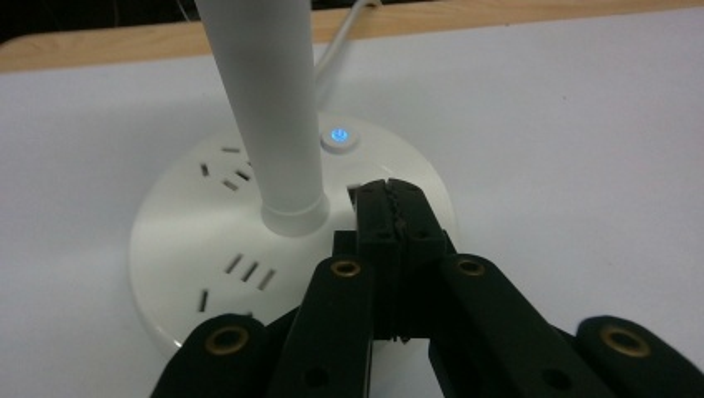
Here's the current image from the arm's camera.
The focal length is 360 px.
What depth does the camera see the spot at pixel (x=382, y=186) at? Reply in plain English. Seen from the camera, the spot at pixel (x=382, y=186) lies at a depth of 10.4 centimetres.
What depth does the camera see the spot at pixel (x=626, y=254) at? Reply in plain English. Seen from the camera, the spot at pixel (x=626, y=254) lies at a depth of 15.4 centimetres.
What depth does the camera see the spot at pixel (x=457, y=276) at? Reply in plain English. Seen from the camera, the spot at pixel (x=457, y=276) lies at a depth of 7.0 centimetres.
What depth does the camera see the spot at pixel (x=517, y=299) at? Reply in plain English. Seen from the camera, the spot at pixel (x=517, y=299) lies at a depth of 6.3 centimetres.
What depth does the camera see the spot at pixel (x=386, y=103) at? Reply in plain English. Seen from the camera, the spot at pixel (x=386, y=103) lies at a depth of 21.7 centimetres.
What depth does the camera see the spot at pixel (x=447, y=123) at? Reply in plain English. Seen from the camera, the spot at pixel (x=447, y=123) lies at a depth of 20.7 centimetres.
